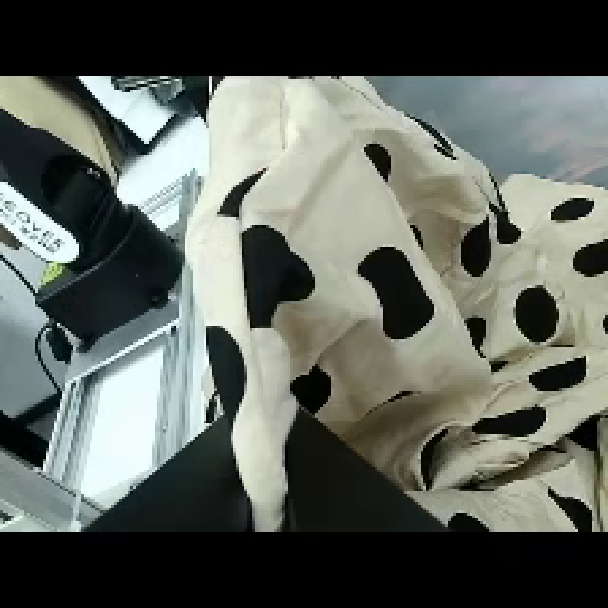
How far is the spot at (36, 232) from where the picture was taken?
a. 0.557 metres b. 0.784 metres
a
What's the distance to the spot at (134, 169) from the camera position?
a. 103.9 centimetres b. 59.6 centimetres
a
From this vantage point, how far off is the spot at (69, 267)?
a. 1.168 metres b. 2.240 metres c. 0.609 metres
c
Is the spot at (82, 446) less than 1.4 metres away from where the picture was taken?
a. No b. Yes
b
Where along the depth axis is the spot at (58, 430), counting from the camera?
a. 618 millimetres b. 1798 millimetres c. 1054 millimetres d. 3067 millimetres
a
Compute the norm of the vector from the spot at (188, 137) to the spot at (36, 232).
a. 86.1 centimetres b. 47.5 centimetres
b
